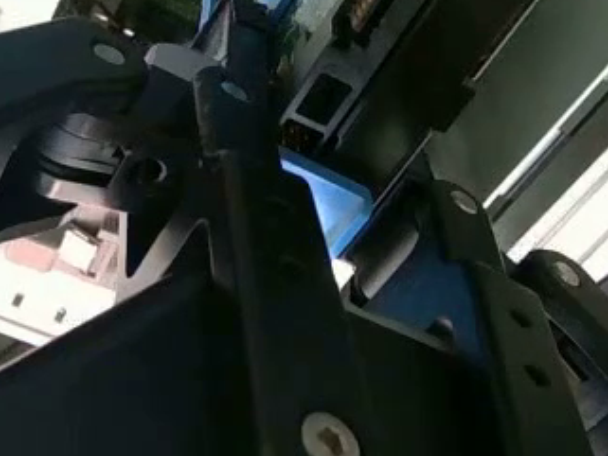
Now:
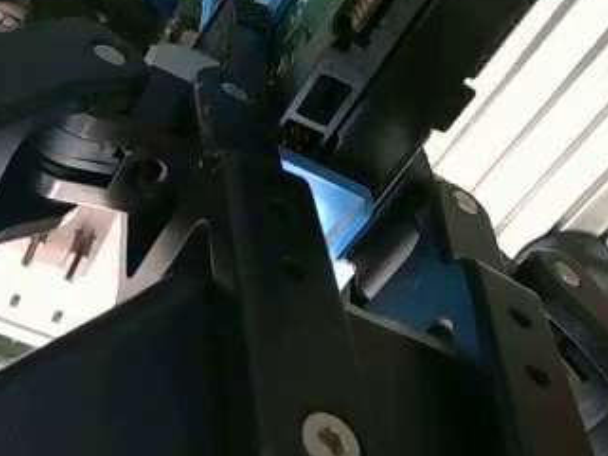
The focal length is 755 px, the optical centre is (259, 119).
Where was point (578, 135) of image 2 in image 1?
out of view
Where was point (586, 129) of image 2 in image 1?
out of view
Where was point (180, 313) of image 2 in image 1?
on the gripper
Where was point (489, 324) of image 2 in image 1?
on the gripper
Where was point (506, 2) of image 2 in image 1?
on the gripper
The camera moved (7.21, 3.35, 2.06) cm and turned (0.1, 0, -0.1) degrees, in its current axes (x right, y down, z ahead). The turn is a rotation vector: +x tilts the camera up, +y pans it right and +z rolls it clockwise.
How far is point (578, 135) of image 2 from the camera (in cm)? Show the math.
In image 1: out of view, so can't triangulate
Depth by eye: about 55.7 cm
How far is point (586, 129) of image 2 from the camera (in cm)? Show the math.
In image 1: out of view, so can't triangulate
Depth by eye: about 55.4 cm
